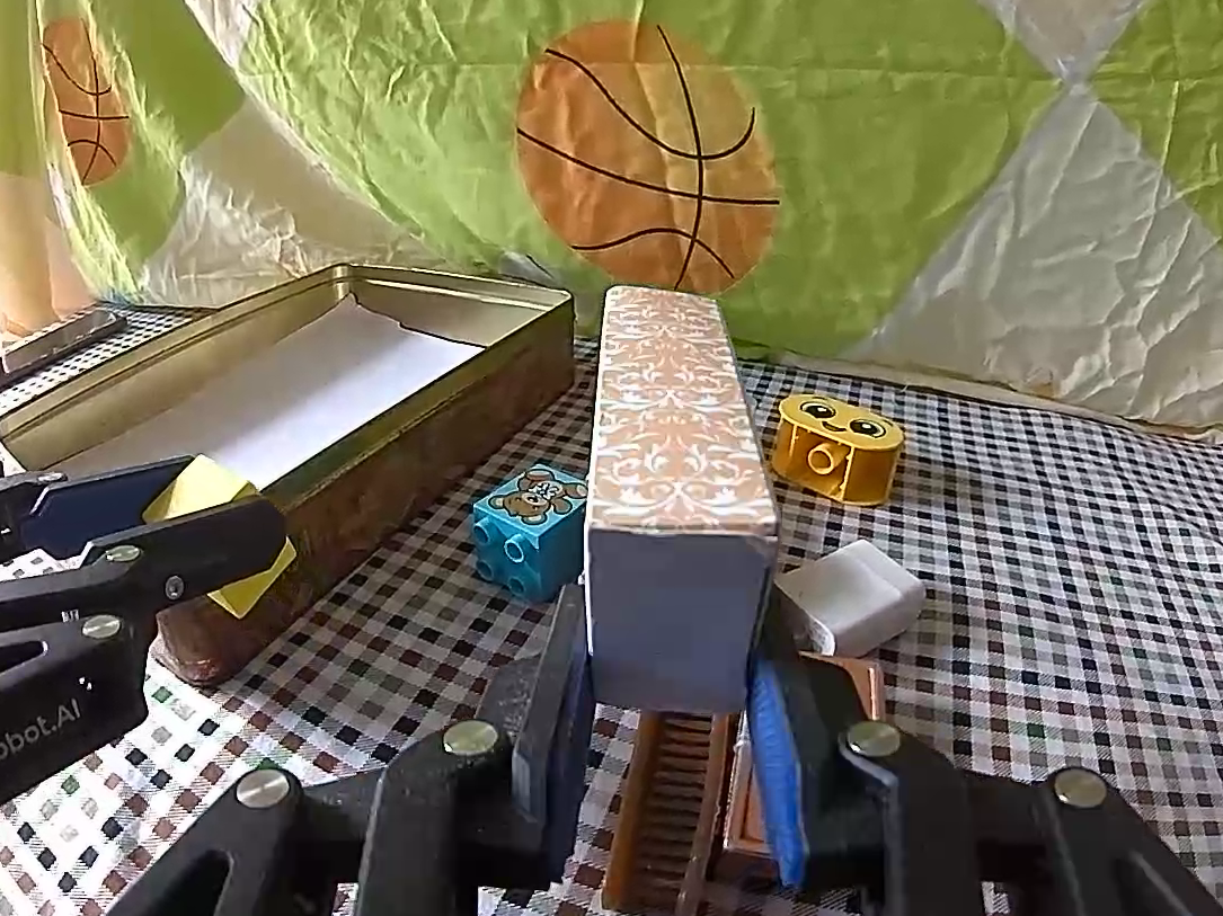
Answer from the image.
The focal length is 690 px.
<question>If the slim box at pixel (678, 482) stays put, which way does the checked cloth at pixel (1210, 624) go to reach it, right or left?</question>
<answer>Left</answer>
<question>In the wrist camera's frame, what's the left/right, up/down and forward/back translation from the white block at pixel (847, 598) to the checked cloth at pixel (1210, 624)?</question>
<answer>Right: 18.2 centimeters; down: 3.1 centimeters; forward: 0.7 centimeters</answer>
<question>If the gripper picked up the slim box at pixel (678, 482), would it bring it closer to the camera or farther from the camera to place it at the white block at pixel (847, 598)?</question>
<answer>Farther</answer>
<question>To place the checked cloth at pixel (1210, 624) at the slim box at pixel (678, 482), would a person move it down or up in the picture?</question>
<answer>Up</answer>
